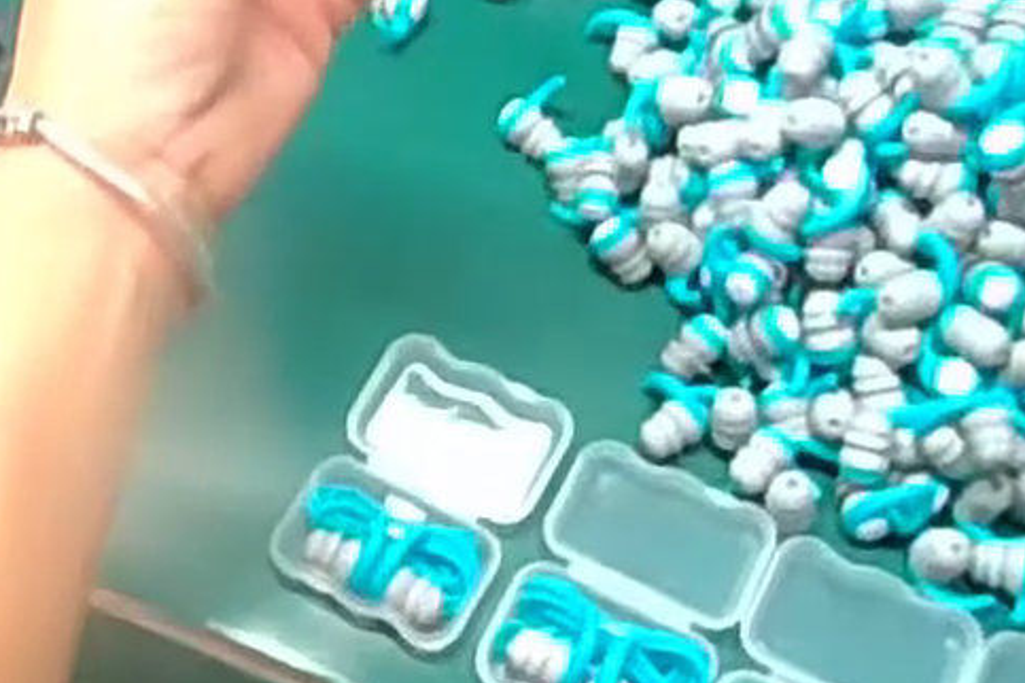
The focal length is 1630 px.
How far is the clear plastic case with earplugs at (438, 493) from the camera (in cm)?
43.5
